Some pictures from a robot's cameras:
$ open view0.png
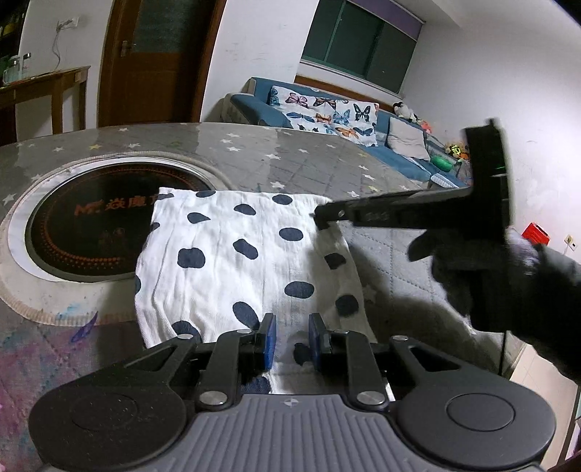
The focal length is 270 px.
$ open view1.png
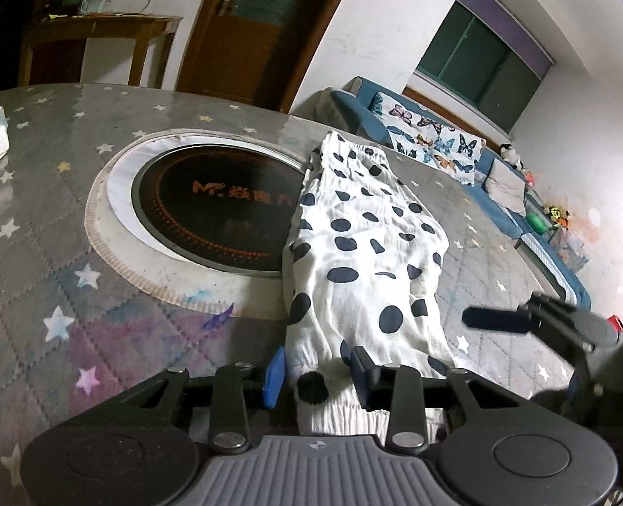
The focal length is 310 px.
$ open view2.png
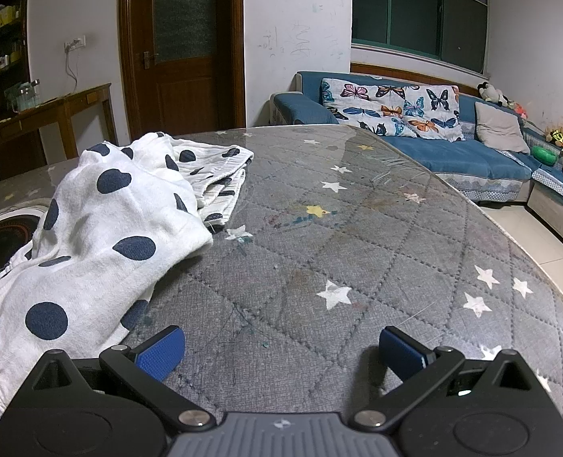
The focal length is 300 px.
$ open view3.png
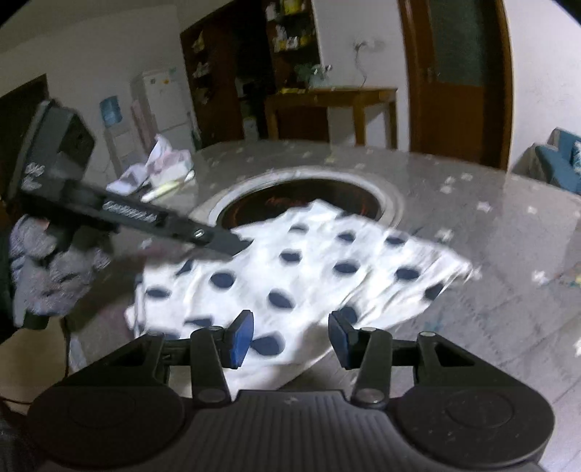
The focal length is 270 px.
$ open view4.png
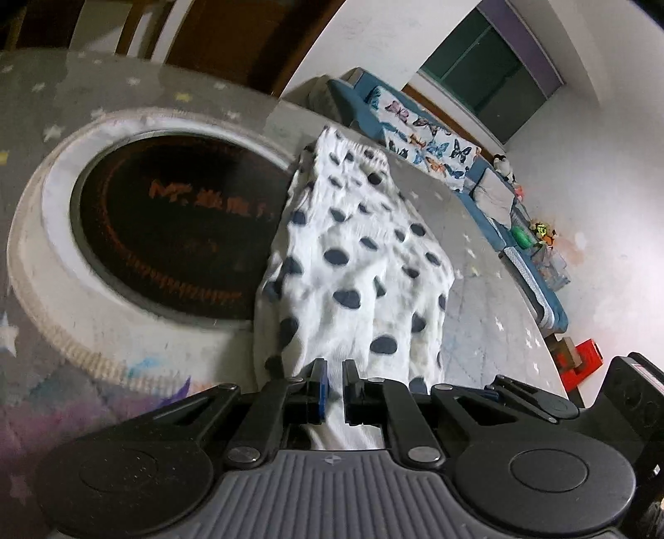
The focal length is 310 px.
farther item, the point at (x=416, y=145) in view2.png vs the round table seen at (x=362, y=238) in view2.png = point at (x=416, y=145) in view2.png
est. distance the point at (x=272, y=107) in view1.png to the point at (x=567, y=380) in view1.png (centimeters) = 252.1
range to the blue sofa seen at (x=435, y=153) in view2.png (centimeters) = 159.3
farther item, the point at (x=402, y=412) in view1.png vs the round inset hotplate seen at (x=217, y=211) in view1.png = round inset hotplate seen at (x=217, y=211) in view1.png
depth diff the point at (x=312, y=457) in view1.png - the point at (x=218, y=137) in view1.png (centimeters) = -35.3
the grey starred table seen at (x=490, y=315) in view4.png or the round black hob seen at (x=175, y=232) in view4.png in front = round black hob
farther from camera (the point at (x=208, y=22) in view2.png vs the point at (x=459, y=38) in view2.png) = point at (x=459, y=38) in view2.png
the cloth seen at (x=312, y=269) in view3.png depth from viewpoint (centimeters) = 22.1
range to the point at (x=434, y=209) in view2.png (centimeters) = 28.0
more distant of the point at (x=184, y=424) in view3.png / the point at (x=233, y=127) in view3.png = point at (x=233, y=127) in view3.png
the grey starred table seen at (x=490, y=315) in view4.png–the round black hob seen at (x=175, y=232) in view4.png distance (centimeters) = 40.0
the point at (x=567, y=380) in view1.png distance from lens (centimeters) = 30.9
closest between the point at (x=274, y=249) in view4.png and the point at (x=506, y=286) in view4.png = point at (x=274, y=249) in view4.png
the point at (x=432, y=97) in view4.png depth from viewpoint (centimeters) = 244.0
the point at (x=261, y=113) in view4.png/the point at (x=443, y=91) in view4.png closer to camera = point at (x=261, y=113) in view4.png
